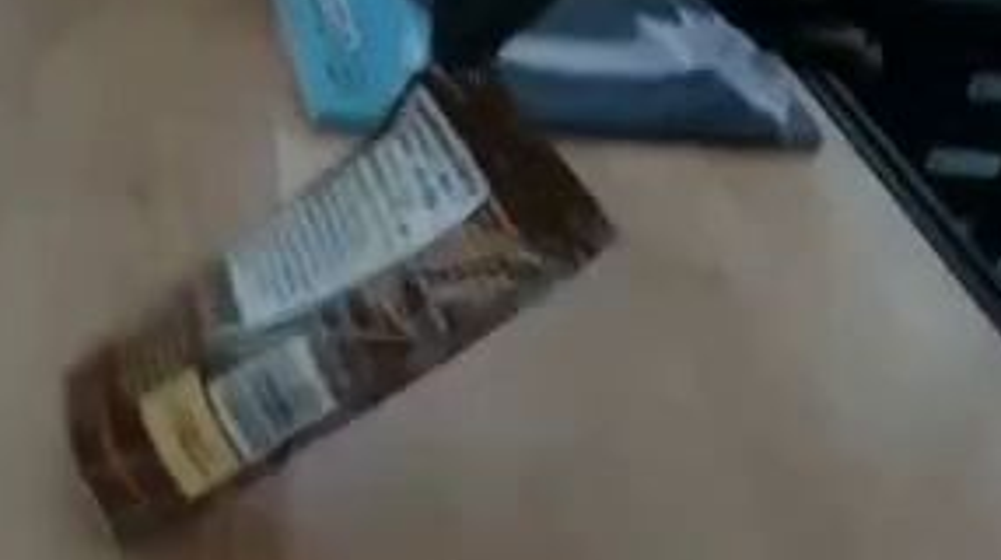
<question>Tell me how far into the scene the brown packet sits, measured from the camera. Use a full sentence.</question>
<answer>From the viewpoint of this photo, the brown packet is 221 mm away.</answer>
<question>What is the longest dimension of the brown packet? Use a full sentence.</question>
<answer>A ruler laid along the brown packet would read about 119 mm.</answer>
